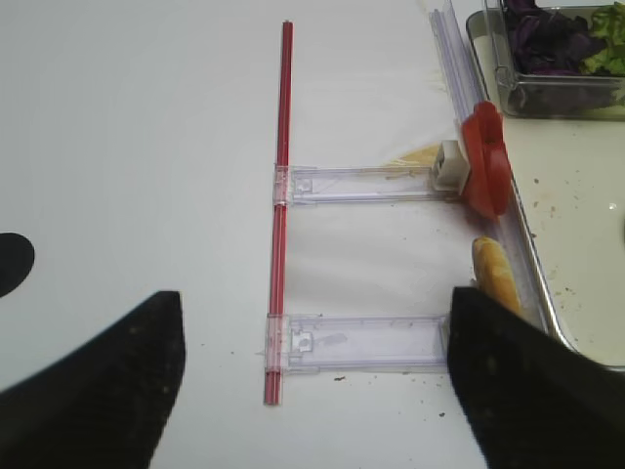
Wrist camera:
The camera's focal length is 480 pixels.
1. What direction, left or right, puts the gripper in line with the tomato slices located at <485, 161>? Reply in plain English.
For alignment with the tomato slices located at <485, 161>, the direction of travel is right.
2. how much further does the gripper need to advance to be level with the tomato slices located at <485, 161>
(in inches) Reply in plain English.
Along the tool axis, the tomato slices located at <485, 161> sits beyond the tool tip by 9.0 in.
